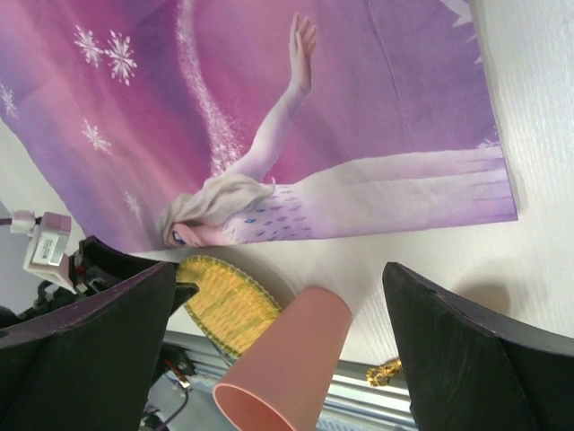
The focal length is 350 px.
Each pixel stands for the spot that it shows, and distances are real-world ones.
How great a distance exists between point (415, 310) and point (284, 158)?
19.0 cm

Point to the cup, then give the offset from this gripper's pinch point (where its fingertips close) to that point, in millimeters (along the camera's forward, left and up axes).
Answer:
(287,359), offset (125, -4, -90)

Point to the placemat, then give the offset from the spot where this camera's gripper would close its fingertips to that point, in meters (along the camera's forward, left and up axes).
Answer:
(314, 117), offset (0.100, -0.023, 0.092)

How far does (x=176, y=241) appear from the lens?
1.394 ft

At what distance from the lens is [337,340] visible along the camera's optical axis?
0.313 m

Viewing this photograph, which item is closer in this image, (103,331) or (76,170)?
(103,331)

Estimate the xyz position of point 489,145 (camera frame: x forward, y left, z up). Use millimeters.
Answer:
(202, -117, 42)

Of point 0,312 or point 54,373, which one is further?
point 0,312

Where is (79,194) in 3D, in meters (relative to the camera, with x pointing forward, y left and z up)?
(0.504, 0.300, 0.035)

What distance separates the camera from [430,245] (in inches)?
10.17

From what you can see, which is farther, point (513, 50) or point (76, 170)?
point (76, 170)

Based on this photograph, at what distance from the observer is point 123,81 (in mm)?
327

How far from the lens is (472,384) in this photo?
8.0 centimetres

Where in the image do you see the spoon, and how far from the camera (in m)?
[387, 370], 0.360 m

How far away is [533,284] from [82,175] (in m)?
0.508

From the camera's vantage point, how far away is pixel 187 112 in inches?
12.12

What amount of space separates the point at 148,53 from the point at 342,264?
24.6 cm

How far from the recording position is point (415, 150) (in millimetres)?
225

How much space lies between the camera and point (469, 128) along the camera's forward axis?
0.664 ft

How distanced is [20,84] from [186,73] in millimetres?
285
